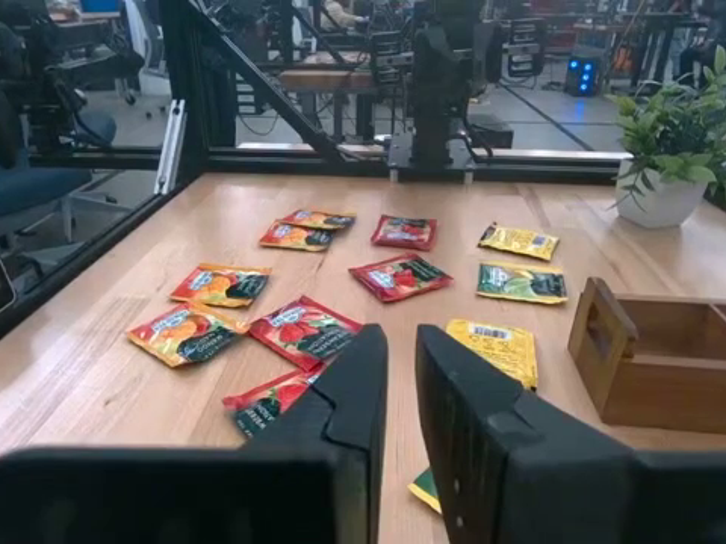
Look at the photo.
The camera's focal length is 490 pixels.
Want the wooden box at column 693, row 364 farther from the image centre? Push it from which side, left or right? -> left
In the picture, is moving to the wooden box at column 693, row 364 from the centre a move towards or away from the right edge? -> towards
